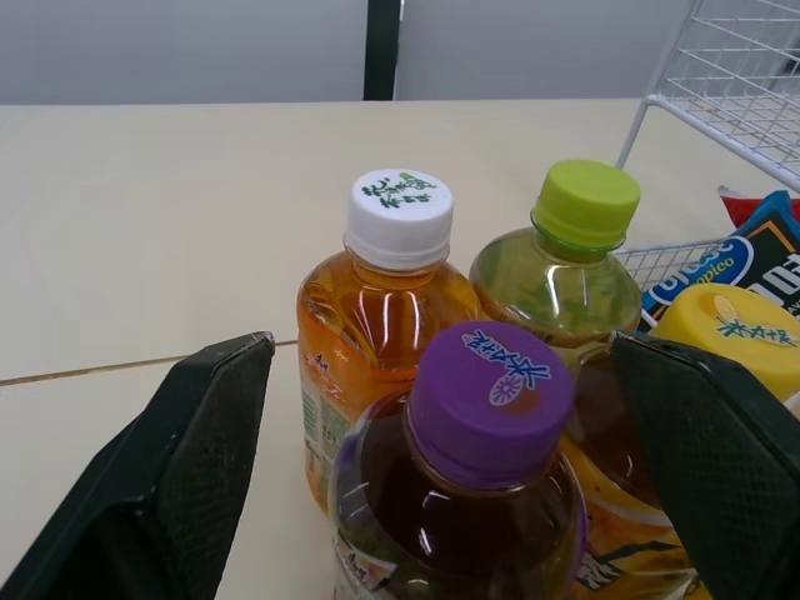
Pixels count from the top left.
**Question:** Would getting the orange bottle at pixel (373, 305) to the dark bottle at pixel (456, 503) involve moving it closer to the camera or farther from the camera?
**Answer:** closer

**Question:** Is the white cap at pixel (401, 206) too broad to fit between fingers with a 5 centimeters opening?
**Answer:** no

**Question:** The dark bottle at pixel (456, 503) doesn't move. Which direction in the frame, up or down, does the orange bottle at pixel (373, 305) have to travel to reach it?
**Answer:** down

